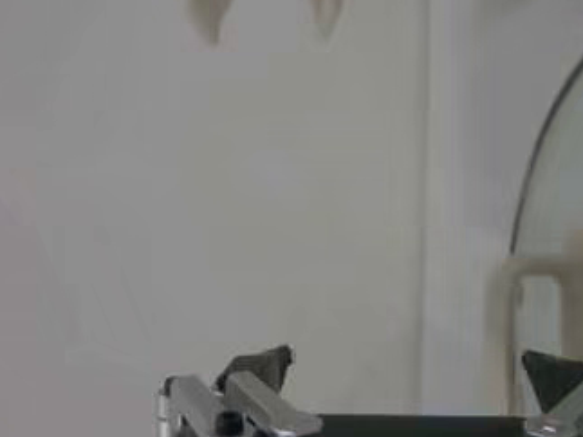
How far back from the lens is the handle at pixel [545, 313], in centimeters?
Maybe 31.3 centimeters.

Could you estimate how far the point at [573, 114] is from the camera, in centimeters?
It's roughly 28.3 centimeters from the lens.

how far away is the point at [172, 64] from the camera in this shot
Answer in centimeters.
Its depth is about 58.7 centimeters.

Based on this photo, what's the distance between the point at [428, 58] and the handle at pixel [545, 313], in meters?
I'd say 0.327 meters.

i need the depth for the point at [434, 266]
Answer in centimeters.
About 54.2 centimeters.

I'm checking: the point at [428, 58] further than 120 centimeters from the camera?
No

